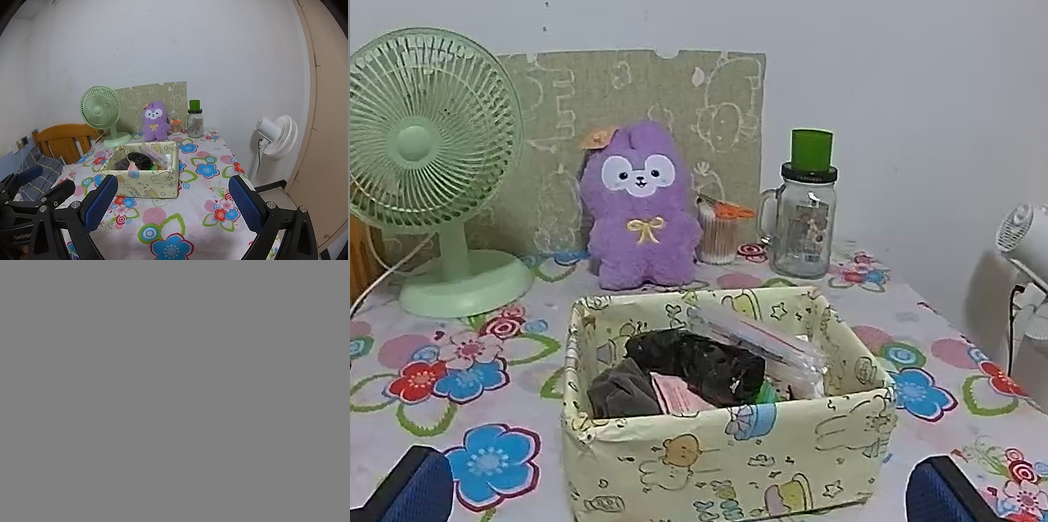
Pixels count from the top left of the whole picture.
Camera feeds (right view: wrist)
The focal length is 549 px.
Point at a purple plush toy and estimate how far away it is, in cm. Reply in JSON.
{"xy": [640, 214], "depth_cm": 64.8}
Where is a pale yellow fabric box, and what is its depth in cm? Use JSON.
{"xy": [723, 465], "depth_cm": 30.1}
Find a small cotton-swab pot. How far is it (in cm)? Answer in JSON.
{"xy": [719, 228], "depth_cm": 71.3}
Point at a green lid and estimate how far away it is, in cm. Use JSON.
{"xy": [811, 150], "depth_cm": 63.7}
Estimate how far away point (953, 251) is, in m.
0.894
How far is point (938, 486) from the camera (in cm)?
8.9
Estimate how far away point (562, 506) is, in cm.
34.8
